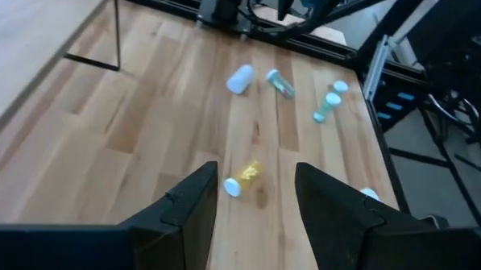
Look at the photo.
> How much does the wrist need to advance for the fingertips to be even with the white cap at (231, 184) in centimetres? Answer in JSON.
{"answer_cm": 21.9}
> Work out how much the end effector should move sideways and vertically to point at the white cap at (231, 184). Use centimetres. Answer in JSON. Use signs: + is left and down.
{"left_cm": 1.9, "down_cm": 14.1}
